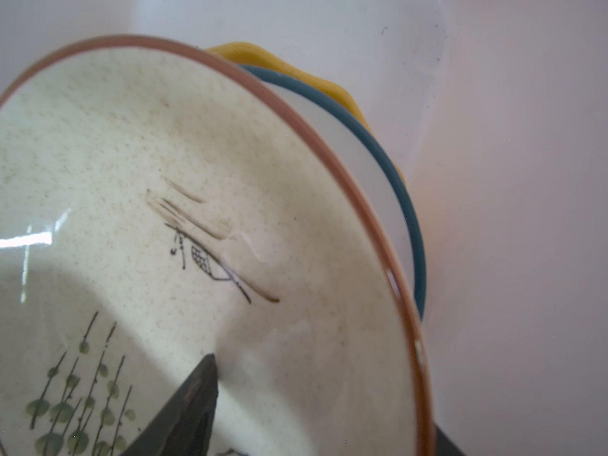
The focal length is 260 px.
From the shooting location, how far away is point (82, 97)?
76 millimetres

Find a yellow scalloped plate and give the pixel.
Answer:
(277,63)

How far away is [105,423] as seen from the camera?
0.109 metres

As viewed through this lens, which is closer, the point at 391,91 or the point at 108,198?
the point at 108,198

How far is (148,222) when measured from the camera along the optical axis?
0.089 m

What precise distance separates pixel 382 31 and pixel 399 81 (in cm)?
2.9

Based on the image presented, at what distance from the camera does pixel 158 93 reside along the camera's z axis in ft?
0.232

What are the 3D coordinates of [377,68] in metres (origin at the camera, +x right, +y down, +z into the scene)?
(0.044, -0.091, 0.157)

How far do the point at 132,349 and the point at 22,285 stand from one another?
5.2 cm

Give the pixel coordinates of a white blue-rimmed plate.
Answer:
(361, 158)

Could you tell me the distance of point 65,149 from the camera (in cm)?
8.7

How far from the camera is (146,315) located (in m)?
0.099

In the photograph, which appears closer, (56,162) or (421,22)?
(56,162)

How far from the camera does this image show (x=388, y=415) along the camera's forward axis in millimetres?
71

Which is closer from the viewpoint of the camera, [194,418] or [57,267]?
[194,418]

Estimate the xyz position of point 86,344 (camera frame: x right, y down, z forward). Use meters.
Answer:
(-0.095, 0.047, 0.107)

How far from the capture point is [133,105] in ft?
0.245

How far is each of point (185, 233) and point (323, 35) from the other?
0.139 m
